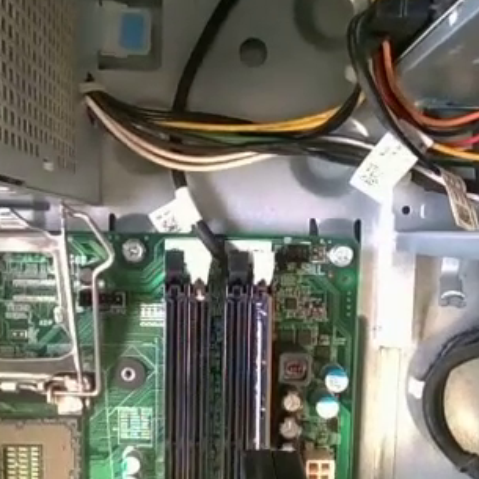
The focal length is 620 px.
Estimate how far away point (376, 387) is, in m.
0.234
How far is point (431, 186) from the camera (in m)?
0.212
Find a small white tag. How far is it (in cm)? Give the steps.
Location: (390, 160)
Endpoints: (366, 194), (402, 142)
Size in the image = √((402 - 366)² + (194 - 142)²) = 63 px
True size ≈ 1.9 cm
Depth = focal length · true size / size in the image = 620 · 1.9 / 63 = 18.7 cm
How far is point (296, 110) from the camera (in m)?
0.220
